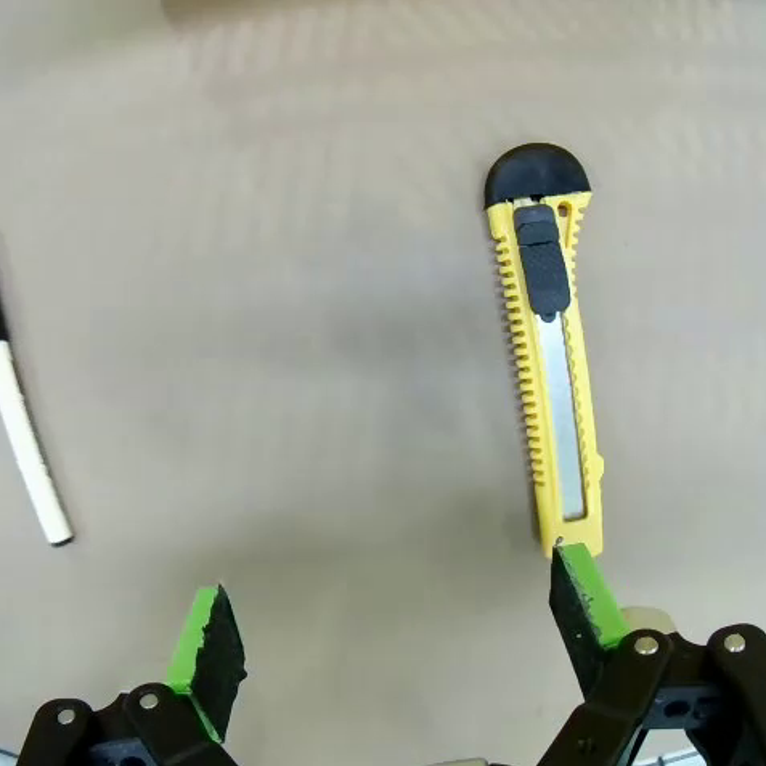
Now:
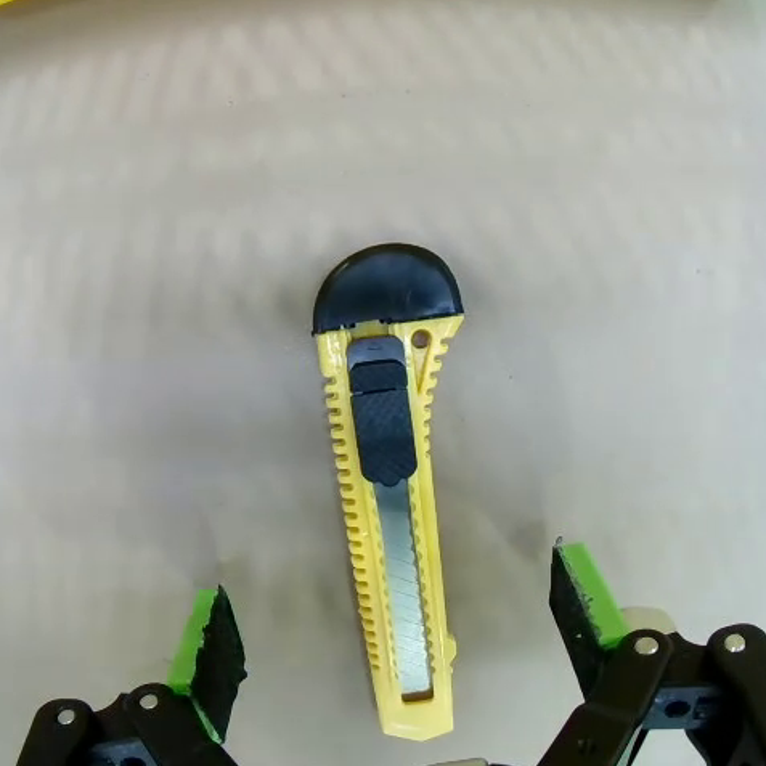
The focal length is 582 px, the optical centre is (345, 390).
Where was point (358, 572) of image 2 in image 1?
[527, 394]
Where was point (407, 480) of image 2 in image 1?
[562, 314]
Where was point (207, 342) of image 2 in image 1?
[399, 221]
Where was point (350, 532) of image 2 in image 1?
[520, 360]
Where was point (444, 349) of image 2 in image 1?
[581, 216]
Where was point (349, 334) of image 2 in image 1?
[512, 205]
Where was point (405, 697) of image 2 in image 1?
[564, 516]
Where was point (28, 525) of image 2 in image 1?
[229, 391]
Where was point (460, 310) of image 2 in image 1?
[589, 189]
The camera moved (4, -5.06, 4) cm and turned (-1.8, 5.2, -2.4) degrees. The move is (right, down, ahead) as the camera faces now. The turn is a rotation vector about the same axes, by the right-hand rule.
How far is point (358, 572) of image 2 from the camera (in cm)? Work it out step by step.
Match in image 1: (527, 394)
Lens distortion: small
Corrected for the turn = (527, 394) rotated by (1.8, -5.2, 2.4) degrees = (471, 382)
Parallax in y = 382 - 572 = -190 px
Pixels from centre = 382 - 390 = -8 px
Depth = (focal length · move down - pixels from centre · move ahead) / parallax = (582 · (-5.06) - (-8) · 4) / (-190) = (-2944.92 - (-32)) / (-190) = -2912.92 / (-190) = 15.3 cm
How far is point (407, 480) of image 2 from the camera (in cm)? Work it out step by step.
Match in image 1: (562, 314)
Lens distortion: too large to triangulate
Estimated depth ≈ 14.4 cm
